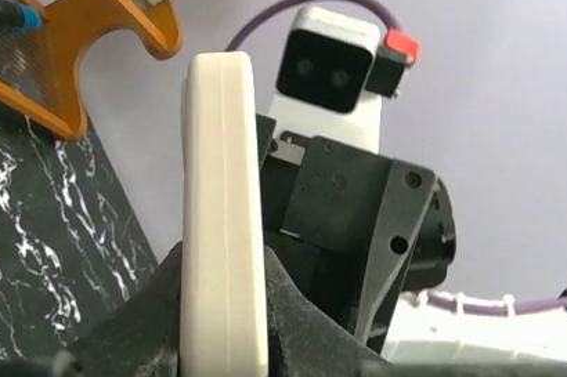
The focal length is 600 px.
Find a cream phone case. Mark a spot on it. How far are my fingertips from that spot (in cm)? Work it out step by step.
Where the fingertips would meet: at (224, 257), depth ≈ 14.9 cm
Cream phone case: at (221, 167), depth ≈ 9.8 cm
Ahead = object depth - fingertip depth = 9.8 - 14.9 = -5.1 cm
Right of the fingertips ≈ 0.0 cm
Down from the fingertips ≈ -2.1 cm
Distance = √(ahead² + right² + down²) = √((-5.1)² + 0.0² + (-2.1)²) = 5.5 cm
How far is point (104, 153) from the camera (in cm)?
76.8
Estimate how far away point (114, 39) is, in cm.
79.2
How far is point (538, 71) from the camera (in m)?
0.683
